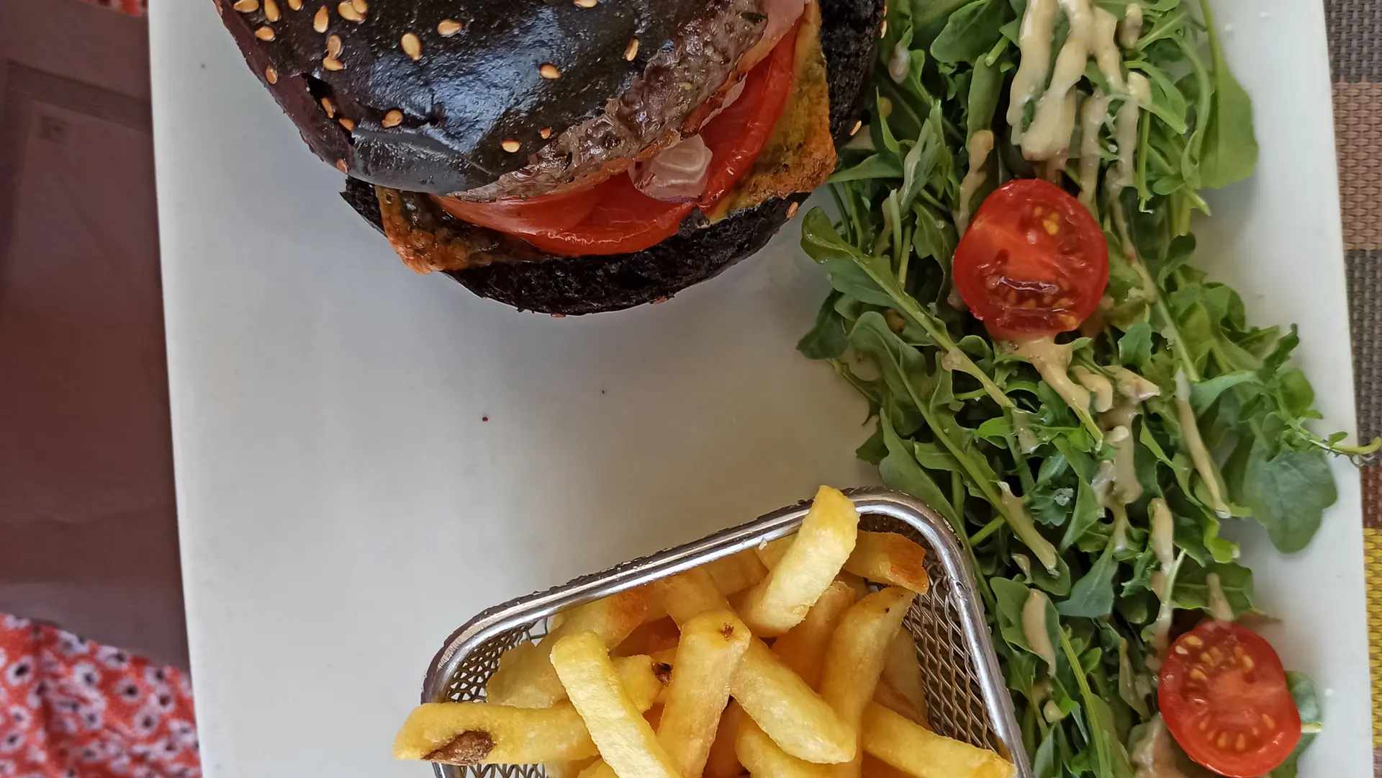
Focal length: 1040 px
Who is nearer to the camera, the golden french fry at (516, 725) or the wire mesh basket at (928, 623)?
golden french fry
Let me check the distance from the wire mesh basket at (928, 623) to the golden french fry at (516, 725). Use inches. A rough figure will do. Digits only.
4
